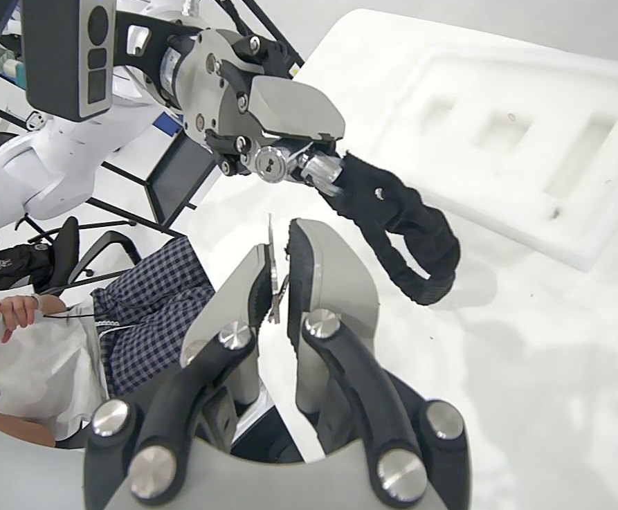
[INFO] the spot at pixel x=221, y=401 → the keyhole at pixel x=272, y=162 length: 12.3 centimeters
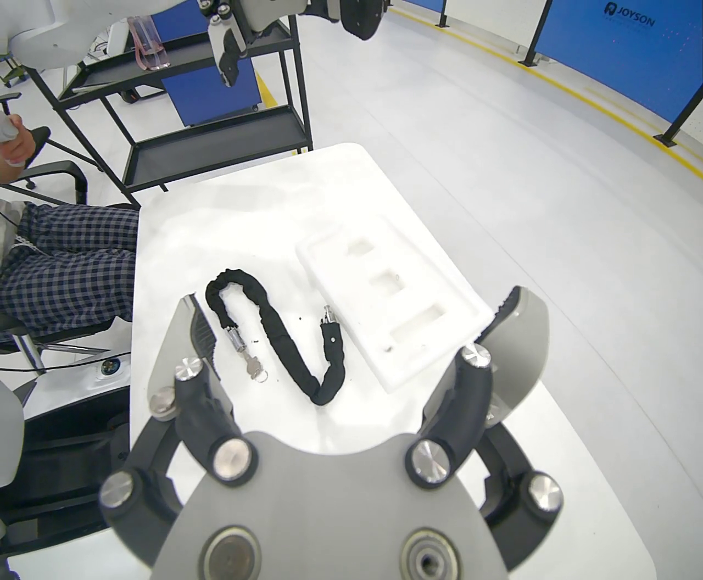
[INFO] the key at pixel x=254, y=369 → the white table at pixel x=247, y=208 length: 37.5 centimeters
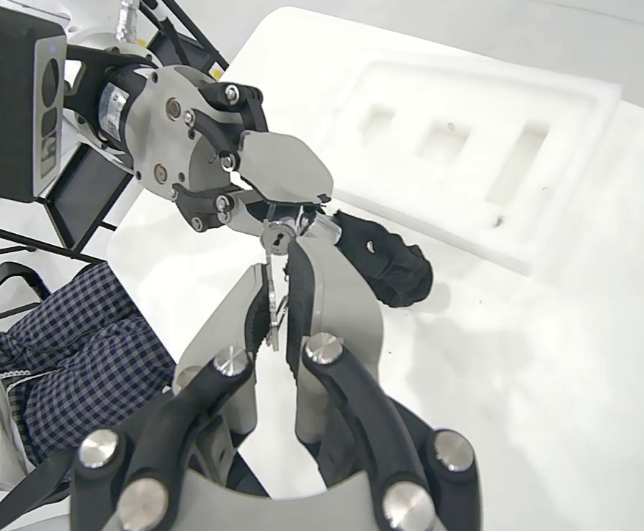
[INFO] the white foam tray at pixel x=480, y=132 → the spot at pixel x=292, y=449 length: 43.4 centimeters
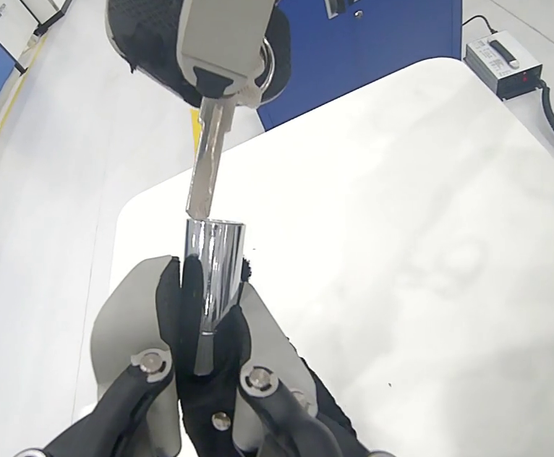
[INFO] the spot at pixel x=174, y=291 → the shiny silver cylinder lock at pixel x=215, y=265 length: 1.7 centimeters
